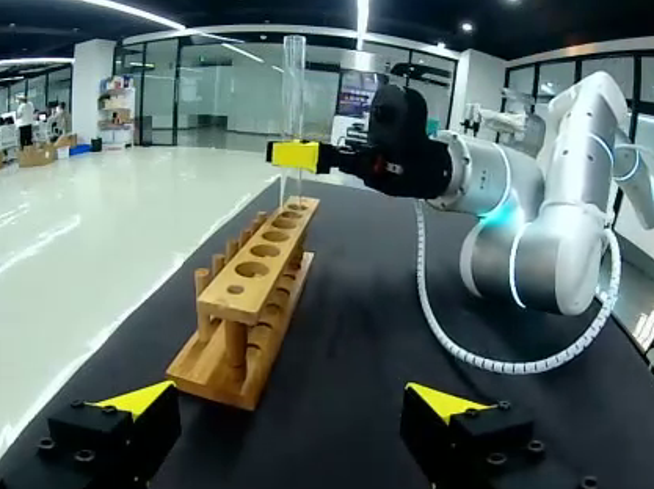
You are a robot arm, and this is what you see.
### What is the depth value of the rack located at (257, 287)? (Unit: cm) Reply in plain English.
The depth of the rack located at (257, 287) is 19.7 cm.

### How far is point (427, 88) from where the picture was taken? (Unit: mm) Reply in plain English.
From the viewpoint of this photo, point (427, 88) is 5478 mm away.

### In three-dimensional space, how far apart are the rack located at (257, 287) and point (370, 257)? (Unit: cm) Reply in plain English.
The vector from the rack located at (257, 287) to point (370, 257) has a length of 30.8 cm.

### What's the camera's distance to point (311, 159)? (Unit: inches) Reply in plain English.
From where the picture was taken, point (311, 159) is about 11.2 in away.

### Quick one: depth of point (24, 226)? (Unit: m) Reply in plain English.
The z-distance from the camera to point (24, 226) is 2.281 m.

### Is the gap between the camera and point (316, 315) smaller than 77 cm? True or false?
true

